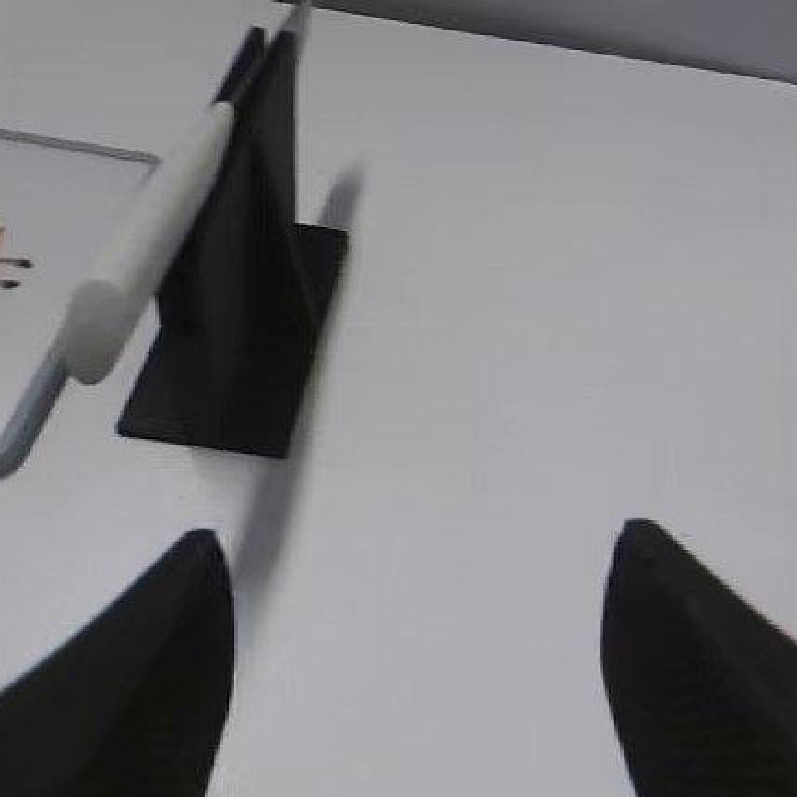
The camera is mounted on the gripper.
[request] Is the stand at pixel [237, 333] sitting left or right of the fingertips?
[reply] Left
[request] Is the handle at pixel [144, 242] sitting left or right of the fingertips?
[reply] Left
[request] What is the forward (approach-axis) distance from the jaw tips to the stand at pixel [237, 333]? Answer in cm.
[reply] 28.1 centimeters
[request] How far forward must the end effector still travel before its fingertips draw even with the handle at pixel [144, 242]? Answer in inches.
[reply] 7.1 inches
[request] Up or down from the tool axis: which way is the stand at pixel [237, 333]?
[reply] Down
